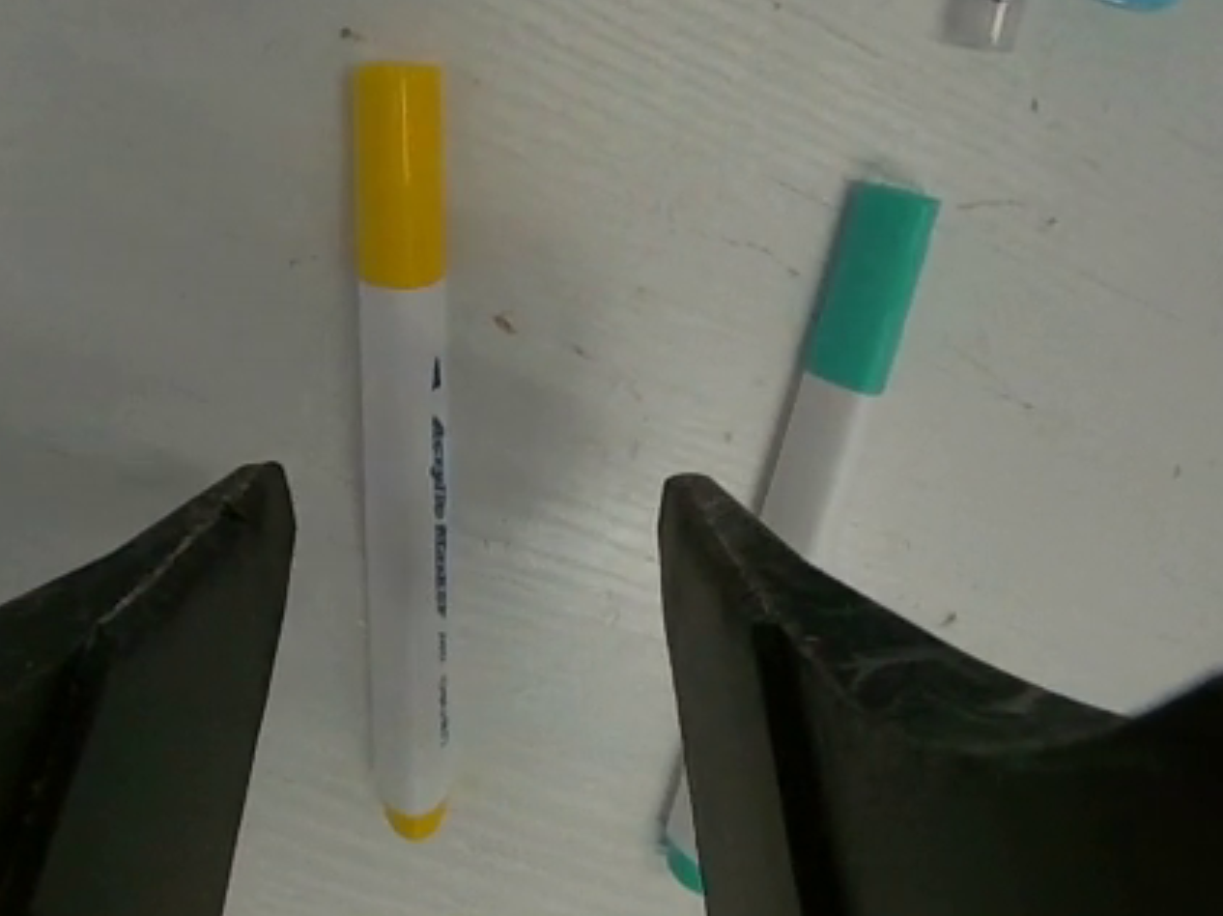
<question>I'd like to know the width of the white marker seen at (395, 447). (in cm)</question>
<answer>Approx. 1.3cm.</answer>
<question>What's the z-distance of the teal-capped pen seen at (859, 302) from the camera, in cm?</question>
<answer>Approx. 17.0cm.</answer>
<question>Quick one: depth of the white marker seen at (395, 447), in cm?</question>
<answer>Approx. 17.2cm.</answer>
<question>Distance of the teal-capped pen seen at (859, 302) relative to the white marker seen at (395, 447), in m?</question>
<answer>Approx. 0.073m.</answer>
